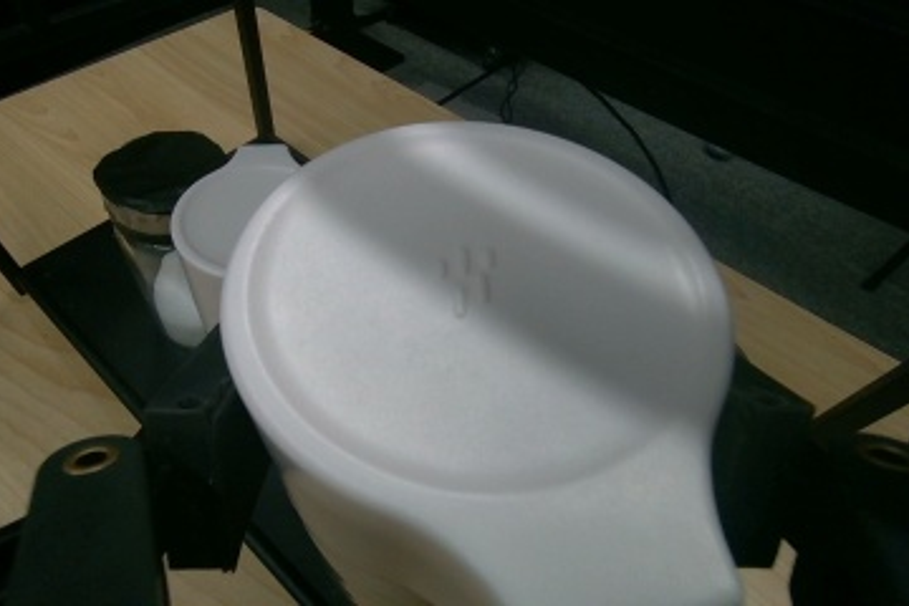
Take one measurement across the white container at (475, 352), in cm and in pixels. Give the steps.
Actual size ≈ 6.4 cm
Opposite edges: (228, 363), (730, 363)
Size in pixels = 730 - 228 = 502 px
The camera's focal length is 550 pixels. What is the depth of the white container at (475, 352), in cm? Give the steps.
Depth = focal length * actual size / size in pixels = 550 * 6.4 / 502 = 7.0 cm
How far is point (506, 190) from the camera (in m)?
0.085
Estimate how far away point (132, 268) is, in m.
0.265
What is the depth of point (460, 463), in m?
0.063
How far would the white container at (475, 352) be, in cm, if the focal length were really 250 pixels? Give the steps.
Depth = focal length * actual size / size in pixels = 250 * 6.4 / 502 = 3.2 cm
